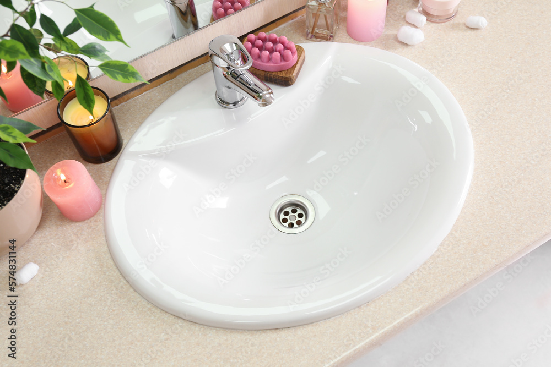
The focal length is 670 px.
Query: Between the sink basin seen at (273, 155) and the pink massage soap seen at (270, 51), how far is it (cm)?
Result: 16.3
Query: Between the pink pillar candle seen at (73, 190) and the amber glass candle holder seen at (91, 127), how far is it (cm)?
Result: 9.1
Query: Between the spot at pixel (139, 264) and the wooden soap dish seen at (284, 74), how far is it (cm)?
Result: 35.8
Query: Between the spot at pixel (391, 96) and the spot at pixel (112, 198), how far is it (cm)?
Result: 44.0
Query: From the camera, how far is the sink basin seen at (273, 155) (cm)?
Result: 105.4
